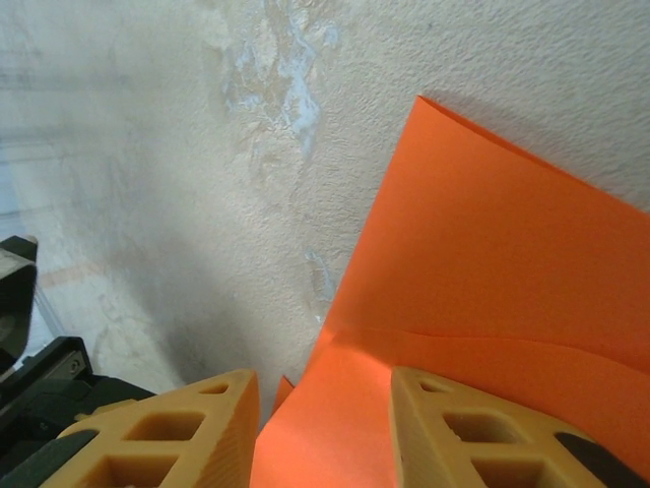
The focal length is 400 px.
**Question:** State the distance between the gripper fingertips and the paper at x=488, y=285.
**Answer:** 4.5 centimetres

